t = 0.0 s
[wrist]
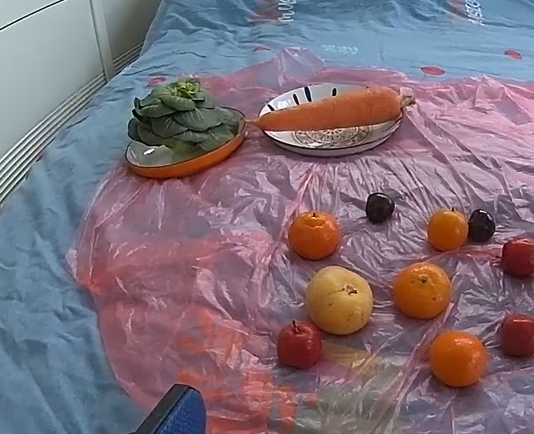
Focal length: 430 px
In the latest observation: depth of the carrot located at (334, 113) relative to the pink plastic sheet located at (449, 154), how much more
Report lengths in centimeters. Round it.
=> 7 centimeters
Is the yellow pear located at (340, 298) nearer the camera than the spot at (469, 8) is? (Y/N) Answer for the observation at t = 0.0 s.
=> Y
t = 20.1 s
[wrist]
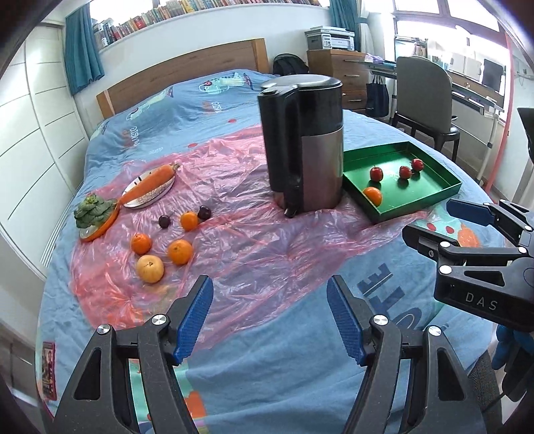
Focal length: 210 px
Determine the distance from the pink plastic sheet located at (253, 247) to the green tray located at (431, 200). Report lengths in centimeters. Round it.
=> 37 centimeters
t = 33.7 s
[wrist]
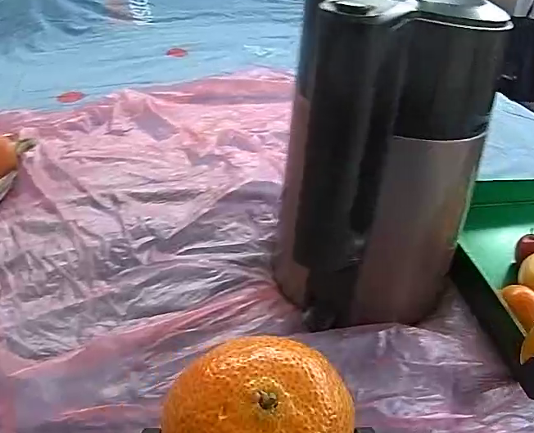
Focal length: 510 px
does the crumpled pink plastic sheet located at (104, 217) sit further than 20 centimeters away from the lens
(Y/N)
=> Y
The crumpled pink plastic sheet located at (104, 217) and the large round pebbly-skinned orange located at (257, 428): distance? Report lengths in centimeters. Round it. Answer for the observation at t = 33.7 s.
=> 37 centimeters
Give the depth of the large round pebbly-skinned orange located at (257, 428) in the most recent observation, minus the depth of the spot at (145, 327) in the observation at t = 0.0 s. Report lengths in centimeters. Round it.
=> -24 centimeters
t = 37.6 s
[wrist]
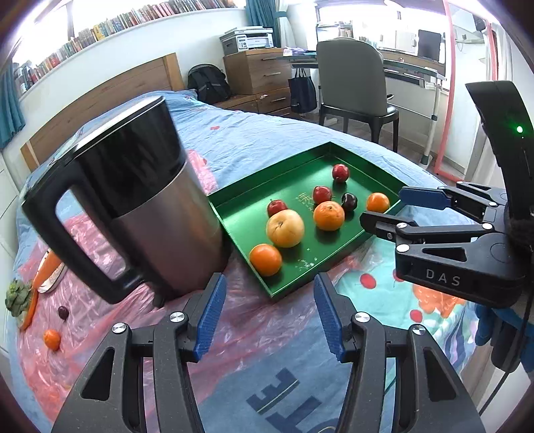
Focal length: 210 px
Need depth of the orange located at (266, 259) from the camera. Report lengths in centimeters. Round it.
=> 24 centimeters
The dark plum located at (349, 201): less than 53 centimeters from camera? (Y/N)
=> Y
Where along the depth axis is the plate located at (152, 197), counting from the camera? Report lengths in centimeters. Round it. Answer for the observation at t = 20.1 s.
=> 51 centimeters
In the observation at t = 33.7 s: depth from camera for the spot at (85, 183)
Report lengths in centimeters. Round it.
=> 48 centimeters
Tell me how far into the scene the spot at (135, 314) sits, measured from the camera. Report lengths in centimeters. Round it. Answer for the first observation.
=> 35 centimeters
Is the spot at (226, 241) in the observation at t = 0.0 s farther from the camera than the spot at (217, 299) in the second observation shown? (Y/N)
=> Y
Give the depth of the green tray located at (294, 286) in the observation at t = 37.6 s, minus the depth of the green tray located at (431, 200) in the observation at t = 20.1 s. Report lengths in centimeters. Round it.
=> -10 centimeters
